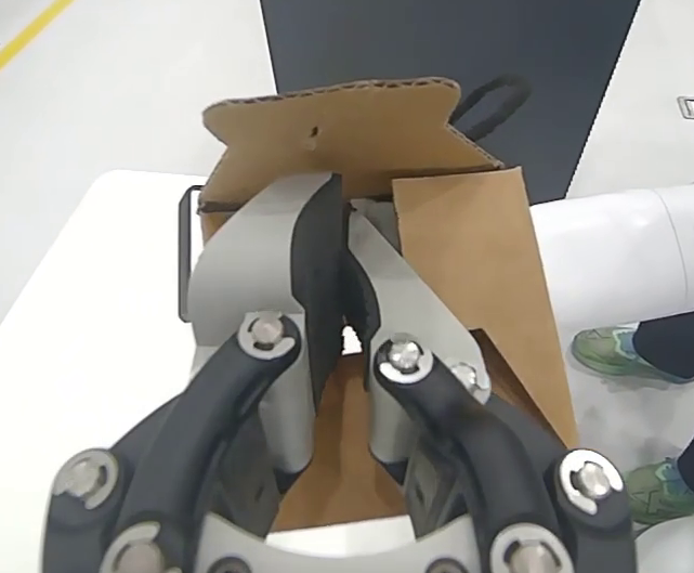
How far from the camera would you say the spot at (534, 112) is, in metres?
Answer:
The spot at (534, 112) sits 1.106 metres from the camera.
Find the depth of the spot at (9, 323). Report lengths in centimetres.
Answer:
From where the picture was taken, the spot at (9, 323) is about 59.6 centimetres away.
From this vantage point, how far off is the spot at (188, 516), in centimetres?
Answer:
In camera coordinates, the spot at (188, 516) has a depth of 6.9 centimetres.
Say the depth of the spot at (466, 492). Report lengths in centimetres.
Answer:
Seen from the camera, the spot at (466, 492) lies at a depth of 7.5 centimetres.
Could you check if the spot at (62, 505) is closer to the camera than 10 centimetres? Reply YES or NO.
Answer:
YES
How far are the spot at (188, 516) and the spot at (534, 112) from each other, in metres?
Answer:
The segment joining the spot at (188, 516) and the spot at (534, 112) has a length of 1.198 metres.
